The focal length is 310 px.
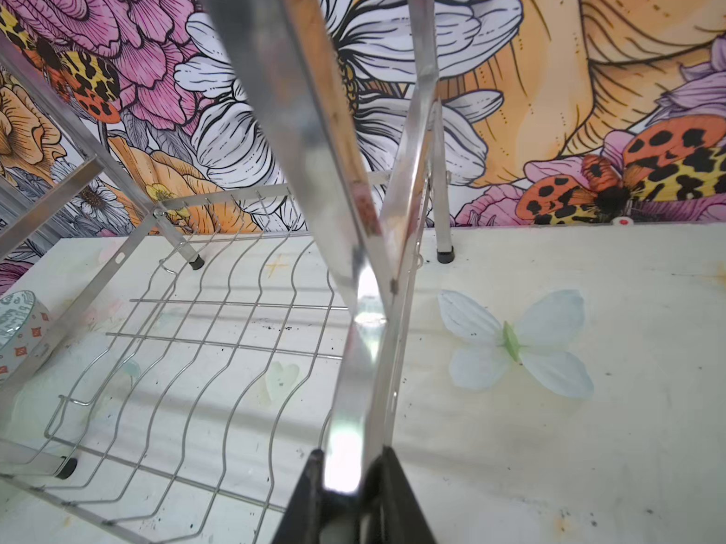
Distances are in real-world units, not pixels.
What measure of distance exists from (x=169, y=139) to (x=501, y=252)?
384 mm

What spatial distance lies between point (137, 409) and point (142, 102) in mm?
299

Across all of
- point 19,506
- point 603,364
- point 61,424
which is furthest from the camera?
point 61,424

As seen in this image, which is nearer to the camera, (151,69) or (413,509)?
(413,509)

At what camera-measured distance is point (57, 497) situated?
0.246 m

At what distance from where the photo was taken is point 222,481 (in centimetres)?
22.1

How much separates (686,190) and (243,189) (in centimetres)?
42.3

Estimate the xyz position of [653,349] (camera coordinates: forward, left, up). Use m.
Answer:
(0.206, -0.188, -0.047)

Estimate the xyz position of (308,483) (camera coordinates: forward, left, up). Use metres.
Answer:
(0.066, 0.012, -0.044)

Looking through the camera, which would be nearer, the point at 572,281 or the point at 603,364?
the point at 603,364

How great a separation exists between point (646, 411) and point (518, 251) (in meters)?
0.136

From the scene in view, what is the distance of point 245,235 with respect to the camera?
415 mm

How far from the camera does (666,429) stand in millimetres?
179

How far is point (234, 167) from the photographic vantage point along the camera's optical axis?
36.8 centimetres

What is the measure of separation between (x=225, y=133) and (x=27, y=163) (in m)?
0.403

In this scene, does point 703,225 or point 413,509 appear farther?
point 703,225

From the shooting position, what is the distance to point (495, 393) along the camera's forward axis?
0.700 feet

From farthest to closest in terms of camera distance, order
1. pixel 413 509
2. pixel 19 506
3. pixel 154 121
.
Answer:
pixel 154 121, pixel 19 506, pixel 413 509

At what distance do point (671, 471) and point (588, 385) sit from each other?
5.1cm

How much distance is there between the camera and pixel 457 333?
0.812ft

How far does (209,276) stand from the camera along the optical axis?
37.7cm

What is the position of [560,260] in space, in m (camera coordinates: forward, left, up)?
(0.265, -0.163, 0.008)

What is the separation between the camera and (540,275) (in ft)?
0.855
